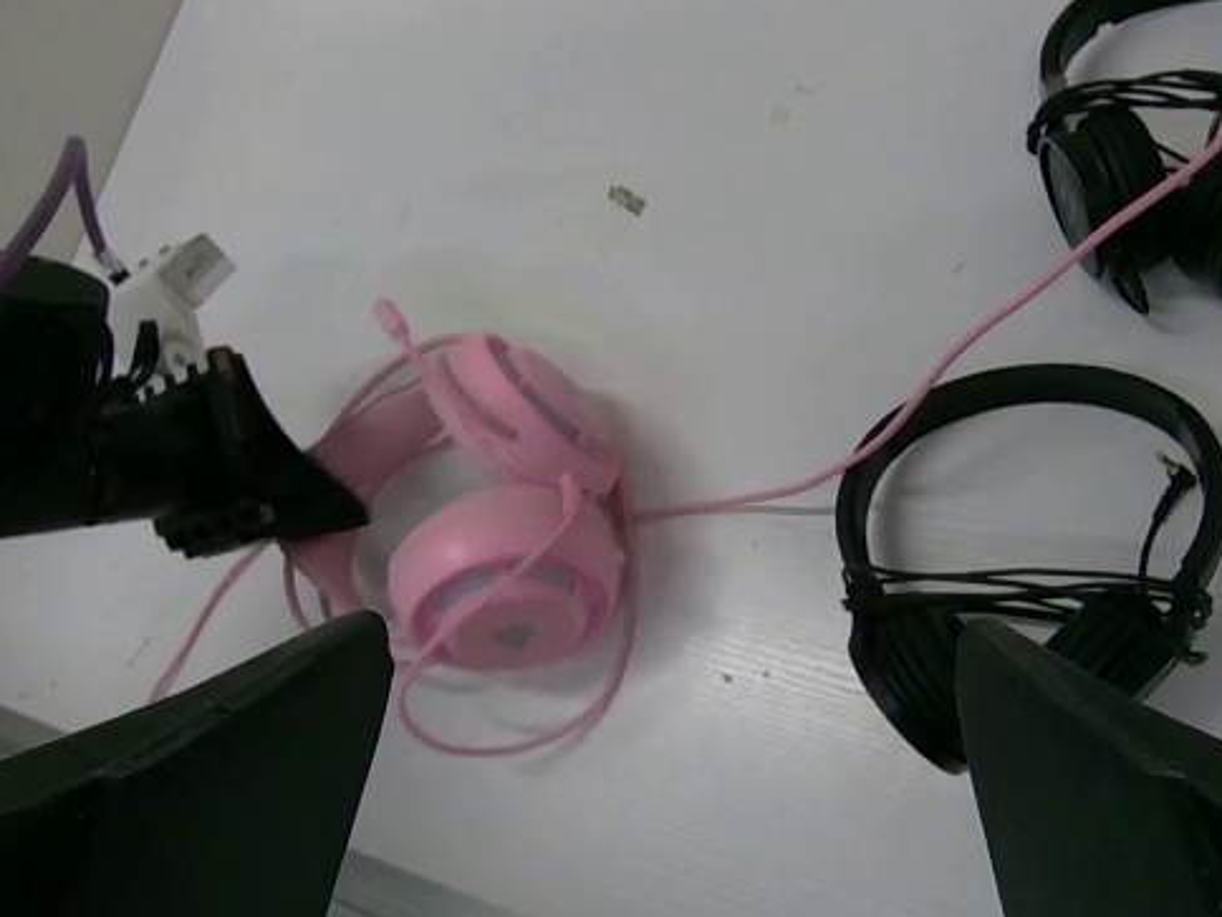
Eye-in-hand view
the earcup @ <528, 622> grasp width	10 cm
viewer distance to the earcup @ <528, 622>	44 cm
